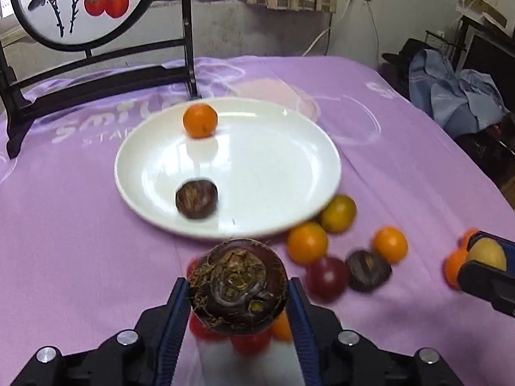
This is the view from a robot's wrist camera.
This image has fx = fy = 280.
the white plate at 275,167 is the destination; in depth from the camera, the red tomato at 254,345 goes farther
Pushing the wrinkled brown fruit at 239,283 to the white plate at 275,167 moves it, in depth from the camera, farther
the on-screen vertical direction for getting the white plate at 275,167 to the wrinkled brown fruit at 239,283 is down
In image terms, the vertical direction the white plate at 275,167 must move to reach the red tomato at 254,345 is down.
